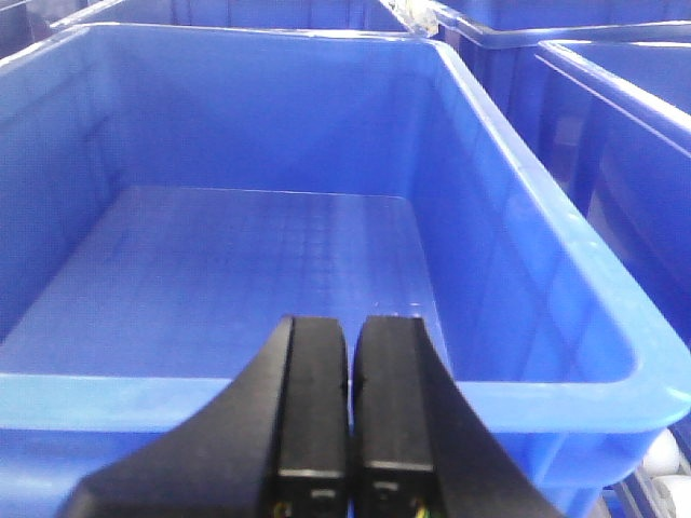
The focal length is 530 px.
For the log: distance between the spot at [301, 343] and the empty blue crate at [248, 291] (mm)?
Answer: ~307 mm
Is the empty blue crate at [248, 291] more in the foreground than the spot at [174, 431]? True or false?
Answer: false
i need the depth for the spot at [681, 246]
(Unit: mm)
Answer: ~321 mm
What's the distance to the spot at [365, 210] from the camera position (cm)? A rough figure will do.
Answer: ~52 cm
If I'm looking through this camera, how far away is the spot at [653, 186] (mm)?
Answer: ~342 mm
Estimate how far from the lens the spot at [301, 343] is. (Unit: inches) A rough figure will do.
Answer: ~4 in
